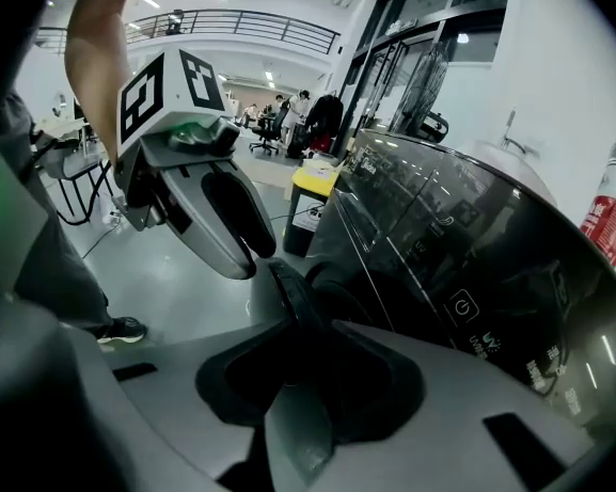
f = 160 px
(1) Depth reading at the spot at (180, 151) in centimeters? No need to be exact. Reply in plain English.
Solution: The camera is 10 cm from the spot at (180, 151).
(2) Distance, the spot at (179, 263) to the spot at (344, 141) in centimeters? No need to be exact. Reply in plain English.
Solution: Around 306 cm, point to point.
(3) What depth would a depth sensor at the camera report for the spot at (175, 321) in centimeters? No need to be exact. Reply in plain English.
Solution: Close to 62 cm.
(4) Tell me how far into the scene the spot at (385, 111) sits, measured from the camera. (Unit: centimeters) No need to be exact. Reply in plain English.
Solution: Roughly 155 cm from the viewpoint.
